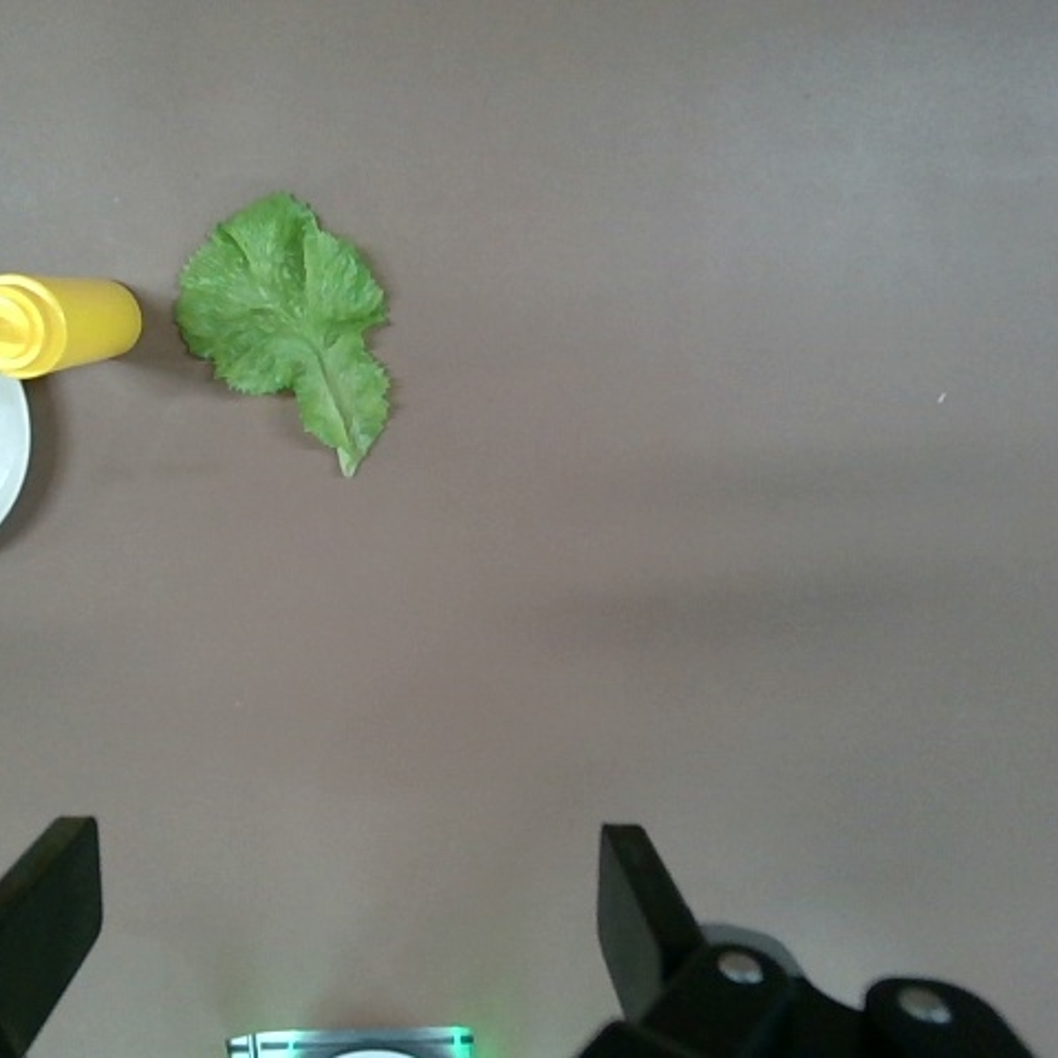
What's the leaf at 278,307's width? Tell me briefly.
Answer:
Something like 5 inches.
